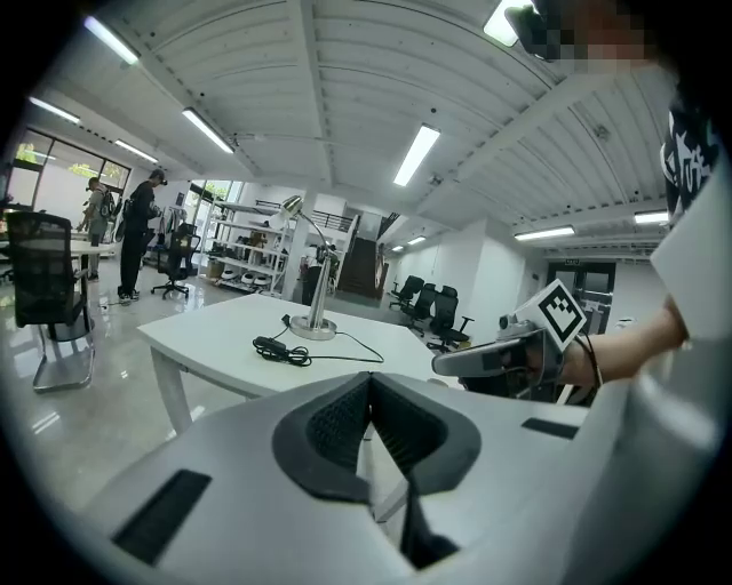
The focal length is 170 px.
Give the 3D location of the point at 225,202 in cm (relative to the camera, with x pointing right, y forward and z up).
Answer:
(-290.2, 274.8, 182.5)

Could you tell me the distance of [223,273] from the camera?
9.418ft

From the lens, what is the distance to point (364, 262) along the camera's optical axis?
5.082 metres

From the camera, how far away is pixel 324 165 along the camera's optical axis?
2539 mm

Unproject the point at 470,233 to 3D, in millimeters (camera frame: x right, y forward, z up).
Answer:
(2280, 3346, 1257)

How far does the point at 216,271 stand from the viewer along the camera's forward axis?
2.834m

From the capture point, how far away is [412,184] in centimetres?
281.8

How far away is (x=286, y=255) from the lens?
3.318 metres

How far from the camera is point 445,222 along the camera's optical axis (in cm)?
373.4

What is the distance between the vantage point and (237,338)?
343 mm

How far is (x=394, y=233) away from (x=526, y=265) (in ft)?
11.153

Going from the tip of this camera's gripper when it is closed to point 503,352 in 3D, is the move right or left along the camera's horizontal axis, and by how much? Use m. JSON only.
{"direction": "right", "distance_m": 0.140}

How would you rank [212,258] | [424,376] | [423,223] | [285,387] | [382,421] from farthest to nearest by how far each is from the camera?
[423,223]
[212,258]
[424,376]
[285,387]
[382,421]

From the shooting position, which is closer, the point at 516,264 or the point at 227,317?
the point at 227,317

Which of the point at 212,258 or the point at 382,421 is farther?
the point at 212,258

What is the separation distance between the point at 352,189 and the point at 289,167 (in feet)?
4.594

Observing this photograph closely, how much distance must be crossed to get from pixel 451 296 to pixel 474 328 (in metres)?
1.038

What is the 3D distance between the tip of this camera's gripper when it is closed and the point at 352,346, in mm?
393

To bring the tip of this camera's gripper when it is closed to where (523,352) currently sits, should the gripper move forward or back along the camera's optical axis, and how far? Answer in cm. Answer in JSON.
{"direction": "forward", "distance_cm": 3.4}

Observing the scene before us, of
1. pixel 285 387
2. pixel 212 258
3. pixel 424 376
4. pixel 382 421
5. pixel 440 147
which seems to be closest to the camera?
pixel 382 421

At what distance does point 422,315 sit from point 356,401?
3.660m

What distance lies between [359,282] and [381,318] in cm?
153.3

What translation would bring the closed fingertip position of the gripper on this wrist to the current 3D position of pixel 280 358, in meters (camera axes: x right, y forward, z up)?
(-0.179, 0.202, -0.082)

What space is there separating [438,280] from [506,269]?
1556 millimetres

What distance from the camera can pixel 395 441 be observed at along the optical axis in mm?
80

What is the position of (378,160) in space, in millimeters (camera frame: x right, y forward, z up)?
(184, 2371, 2090)

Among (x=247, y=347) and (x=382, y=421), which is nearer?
(x=382, y=421)
